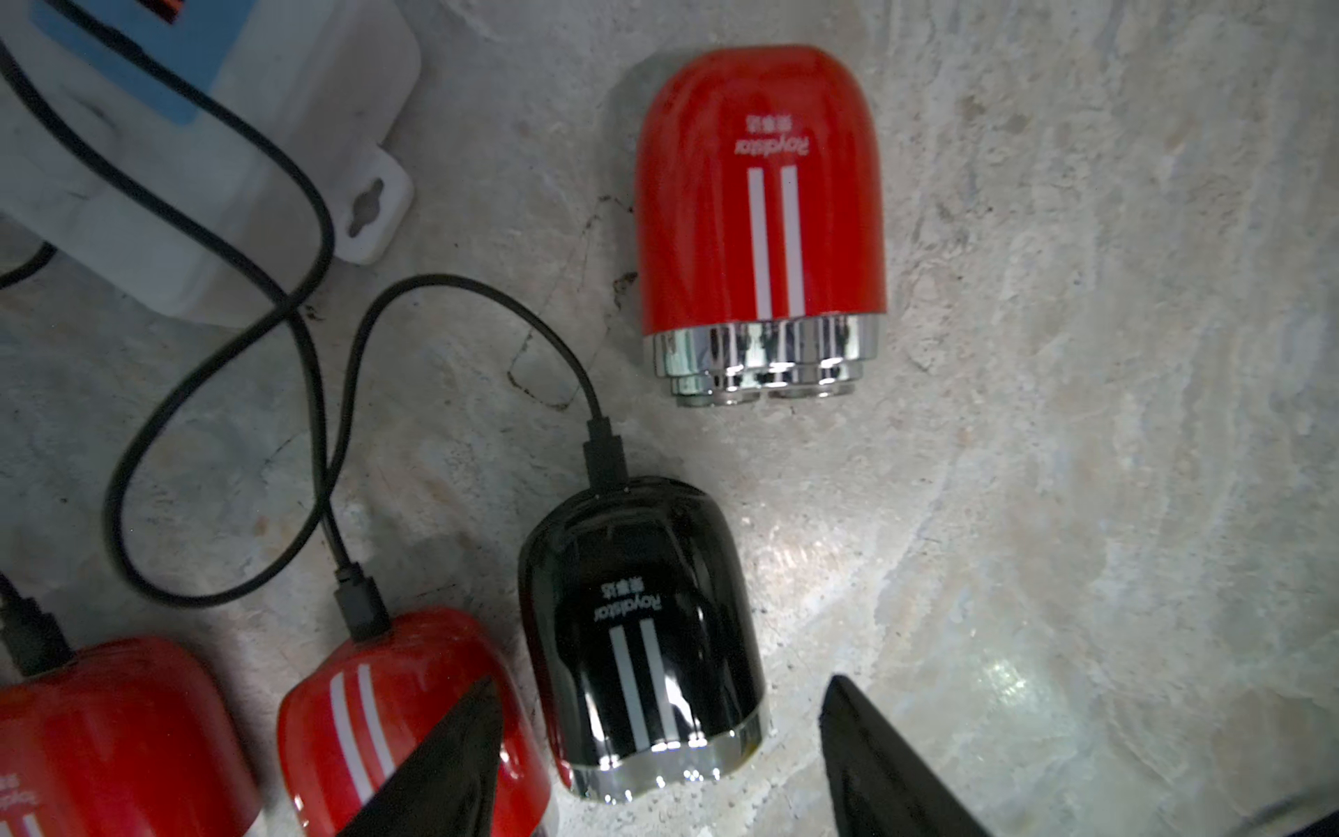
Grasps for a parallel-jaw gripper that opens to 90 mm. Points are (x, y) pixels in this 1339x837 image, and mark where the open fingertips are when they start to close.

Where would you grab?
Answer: [[596, 255], [891, 244]]

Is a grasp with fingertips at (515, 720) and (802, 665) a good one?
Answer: Yes

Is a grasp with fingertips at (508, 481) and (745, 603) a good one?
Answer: No

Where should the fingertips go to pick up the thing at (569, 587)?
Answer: [[506, 584], [753, 528]]

